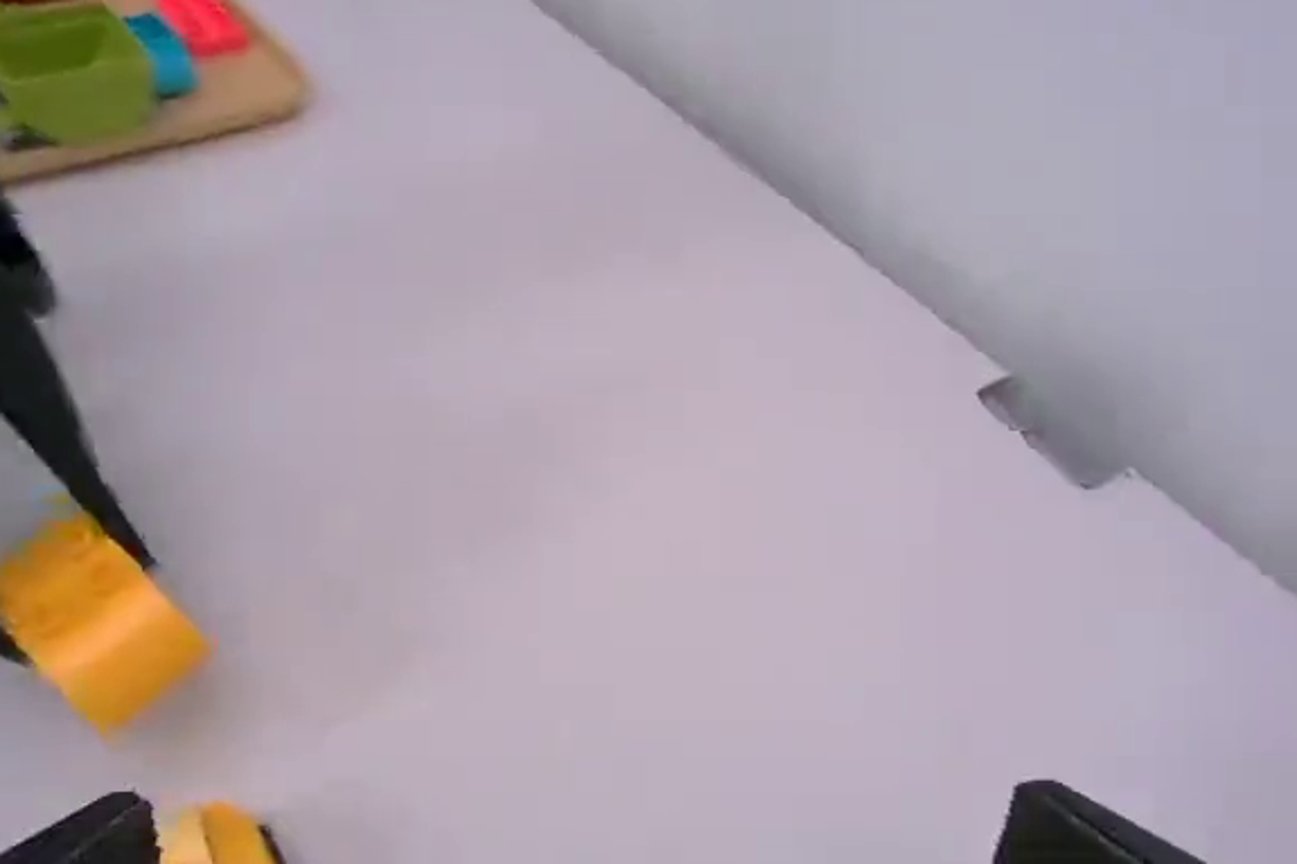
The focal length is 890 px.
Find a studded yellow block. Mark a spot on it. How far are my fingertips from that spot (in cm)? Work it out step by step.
Where the fingertips would meet: pixel (584, 837), depth: about 9.5 cm
Studded yellow block: pixel (75, 603), depth: about 21.7 cm
Ahead = object depth - fingertip depth = 21.7 - 9.5 = 12.2 cm
Right of the fingertips: about -12.5 cm
Down from the fingertips: about -1.3 cm
Straight-line distance = sqrt(ahead^2 + right^2 + down^2) = sqrt(12.2^2 + (-12.5)^2 + (-1.3)^2) = 17.5 cm
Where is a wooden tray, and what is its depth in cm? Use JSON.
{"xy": [251, 86], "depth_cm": 48.1}
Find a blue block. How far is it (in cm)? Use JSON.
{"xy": [177, 80], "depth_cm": 45.7}
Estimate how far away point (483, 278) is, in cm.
40.8
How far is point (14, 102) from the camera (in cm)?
38.2
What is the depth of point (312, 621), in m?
0.289
